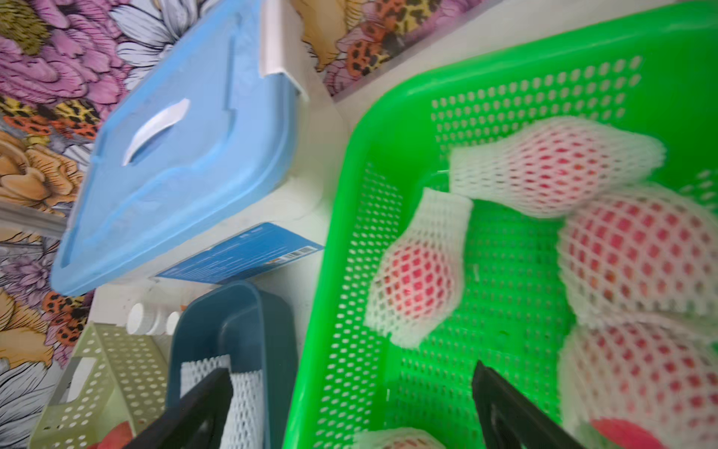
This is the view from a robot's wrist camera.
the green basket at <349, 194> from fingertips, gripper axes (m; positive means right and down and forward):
-0.004, -0.019, +0.150
